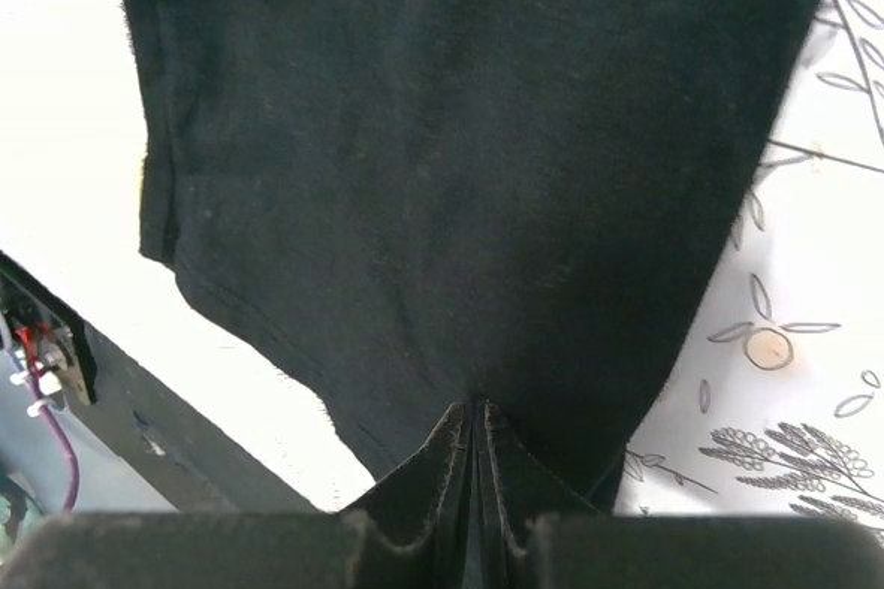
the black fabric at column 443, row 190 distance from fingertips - 6 cm
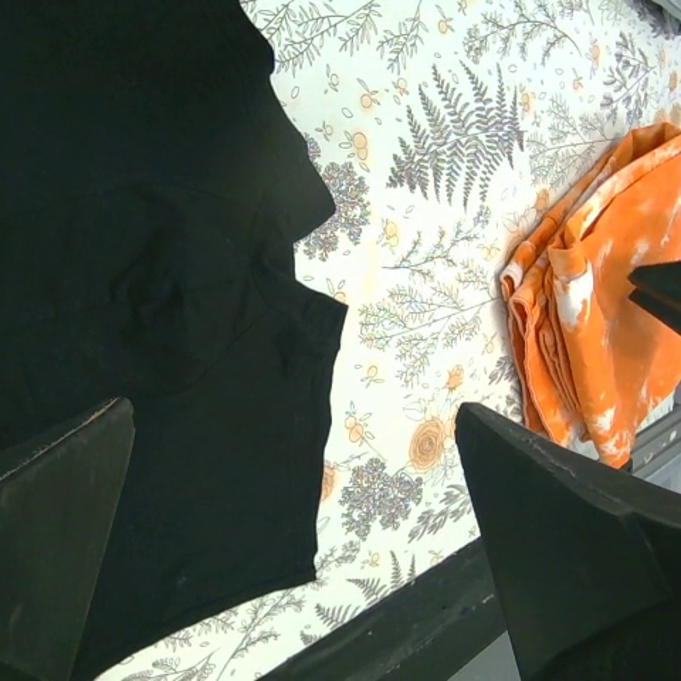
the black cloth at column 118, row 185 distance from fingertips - 15 cm
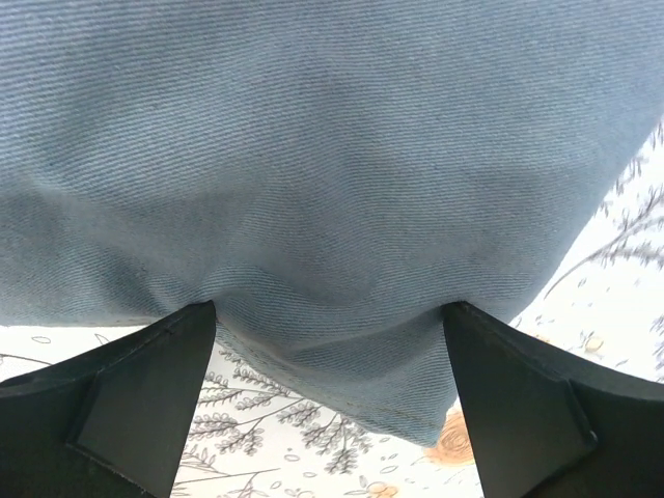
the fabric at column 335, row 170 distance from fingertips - 6 cm
